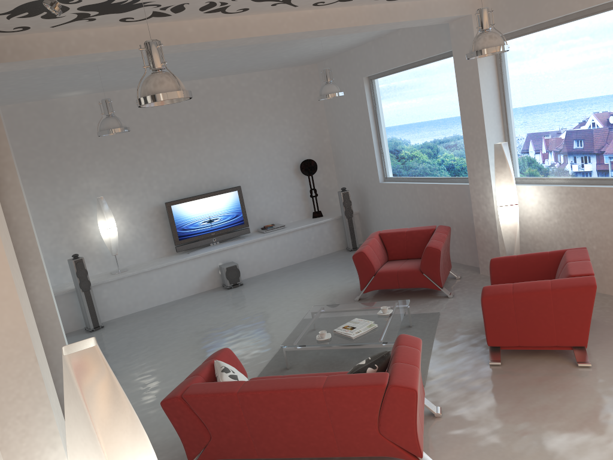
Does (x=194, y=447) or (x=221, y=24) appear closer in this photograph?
(x=194, y=447)

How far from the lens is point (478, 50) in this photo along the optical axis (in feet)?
15.6

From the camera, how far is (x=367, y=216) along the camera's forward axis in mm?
9876

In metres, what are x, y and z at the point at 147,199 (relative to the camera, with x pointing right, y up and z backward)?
(-2.70, 0.52, -9.00)

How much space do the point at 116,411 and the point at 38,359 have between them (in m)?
0.43

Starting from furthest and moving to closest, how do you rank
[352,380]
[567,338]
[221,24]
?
[221,24] → [567,338] → [352,380]

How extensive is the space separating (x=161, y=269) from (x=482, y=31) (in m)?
5.99

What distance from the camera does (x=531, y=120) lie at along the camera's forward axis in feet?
20.6

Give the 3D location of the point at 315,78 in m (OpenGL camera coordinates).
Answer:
(0.17, 2.90, -10.17)

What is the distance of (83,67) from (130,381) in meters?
3.63

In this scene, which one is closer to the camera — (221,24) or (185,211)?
(221,24)

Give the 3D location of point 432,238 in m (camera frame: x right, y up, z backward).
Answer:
(1.62, -0.10, -6.82)

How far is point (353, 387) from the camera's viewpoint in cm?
334

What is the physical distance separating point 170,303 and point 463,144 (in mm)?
5160

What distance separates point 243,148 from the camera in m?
9.66

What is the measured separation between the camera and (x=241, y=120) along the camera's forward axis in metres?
9.60

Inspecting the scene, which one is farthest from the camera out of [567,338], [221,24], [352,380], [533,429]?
[221,24]

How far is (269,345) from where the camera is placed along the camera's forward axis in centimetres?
616

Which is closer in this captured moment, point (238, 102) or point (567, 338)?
point (567, 338)

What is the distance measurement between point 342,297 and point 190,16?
4.16 meters

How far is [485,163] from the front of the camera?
262 inches

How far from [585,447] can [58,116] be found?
320 inches

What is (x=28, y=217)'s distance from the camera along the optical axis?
442 centimetres
